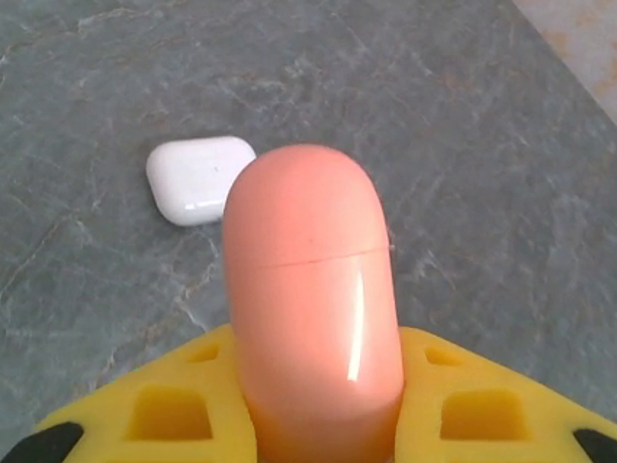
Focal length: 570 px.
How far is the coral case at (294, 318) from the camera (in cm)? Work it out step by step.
Physical size ≈ 1.9 cm
Edges: (233, 326), (394, 306)
Size in the image = √((394 - 233)² + (326 - 306)²) = 162 px
Distance = focal length × physical size / size in the image = 570 × 1.9 / 162 = 6.7 cm
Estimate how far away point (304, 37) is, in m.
0.414
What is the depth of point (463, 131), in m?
0.448
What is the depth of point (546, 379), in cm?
34.9
